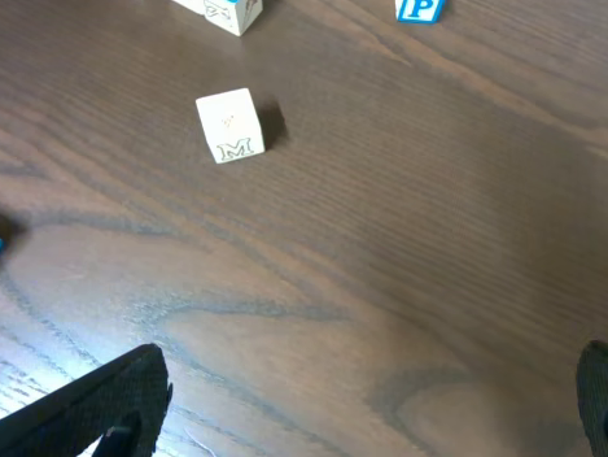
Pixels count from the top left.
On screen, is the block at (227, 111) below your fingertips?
no
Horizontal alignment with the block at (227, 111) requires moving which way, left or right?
left
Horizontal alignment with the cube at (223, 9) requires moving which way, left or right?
left
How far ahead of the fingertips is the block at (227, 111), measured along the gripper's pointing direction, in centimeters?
17.1 cm
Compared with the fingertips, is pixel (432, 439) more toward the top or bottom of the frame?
bottom
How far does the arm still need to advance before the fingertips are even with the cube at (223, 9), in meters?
0.230 m
